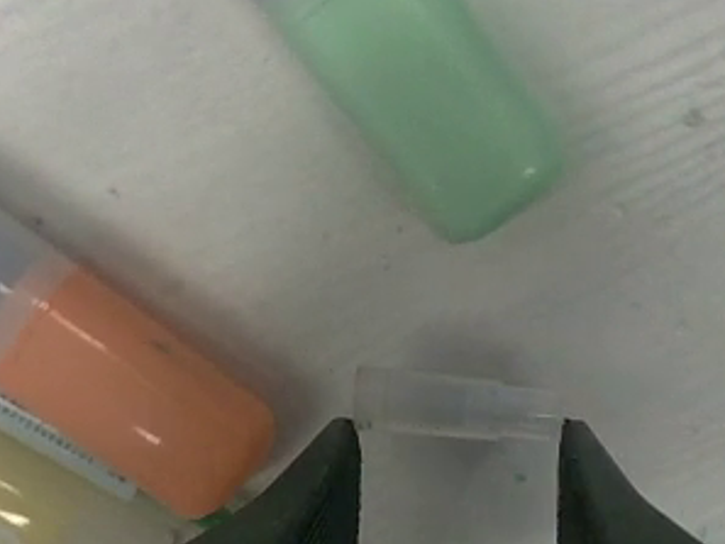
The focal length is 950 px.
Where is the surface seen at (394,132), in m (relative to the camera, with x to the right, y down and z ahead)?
(0.005, -0.020, 0.137)

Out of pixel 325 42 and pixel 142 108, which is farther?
pixel 142 108

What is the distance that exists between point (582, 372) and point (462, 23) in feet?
0.209

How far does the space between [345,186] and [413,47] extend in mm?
30

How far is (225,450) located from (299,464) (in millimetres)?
28

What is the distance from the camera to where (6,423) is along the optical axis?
170mm

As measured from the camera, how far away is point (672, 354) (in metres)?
0.159

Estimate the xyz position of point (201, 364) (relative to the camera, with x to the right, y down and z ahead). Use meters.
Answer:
(-0.025, 0.015, 0.154)

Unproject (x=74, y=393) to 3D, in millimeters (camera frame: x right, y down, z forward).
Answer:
(-44, 19, 153)

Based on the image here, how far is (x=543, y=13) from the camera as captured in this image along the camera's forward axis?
0.145 m

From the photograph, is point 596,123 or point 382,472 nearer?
point 596,123

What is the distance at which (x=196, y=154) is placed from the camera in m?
0.157

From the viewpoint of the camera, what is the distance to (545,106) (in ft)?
0.489

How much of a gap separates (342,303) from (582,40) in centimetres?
5.8

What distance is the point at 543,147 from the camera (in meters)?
0.136

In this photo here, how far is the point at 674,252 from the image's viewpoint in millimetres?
154

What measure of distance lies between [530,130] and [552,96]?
16 millimetres

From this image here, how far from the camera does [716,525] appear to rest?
0.168m

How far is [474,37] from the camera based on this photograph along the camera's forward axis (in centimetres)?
13.4

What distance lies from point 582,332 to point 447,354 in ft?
0.077
